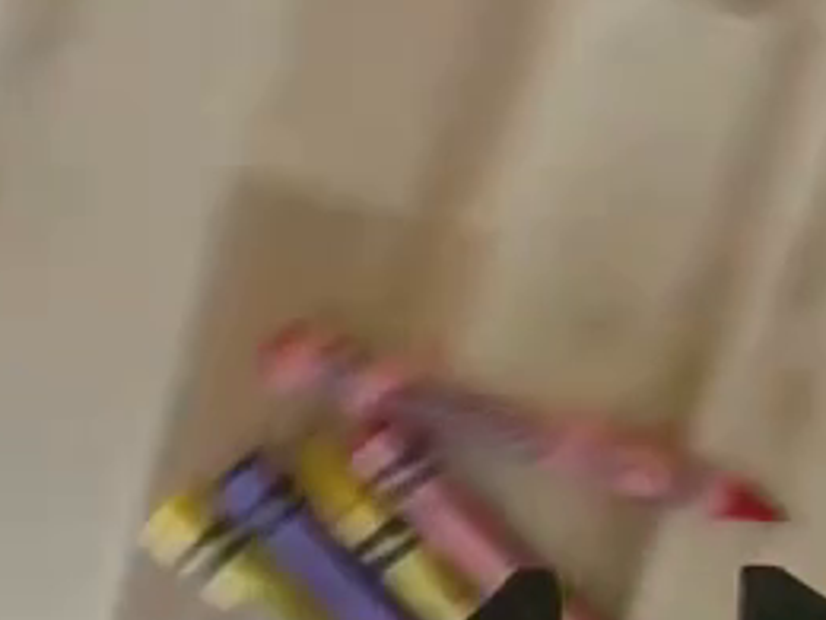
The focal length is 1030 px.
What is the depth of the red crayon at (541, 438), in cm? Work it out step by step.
Real span ≈ 9.6 cm
Edge pixels: (264, 346), (780, 518)
Apparent span = √((780 − 264)² + (518 − 346)²) = 544 px
Distance from the camera = focal length × real span / apparent span = 1030 × 9.6 / 544 = 18.2 cm
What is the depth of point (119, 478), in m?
0.177
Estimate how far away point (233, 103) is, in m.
0.169
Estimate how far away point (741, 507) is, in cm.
18.6
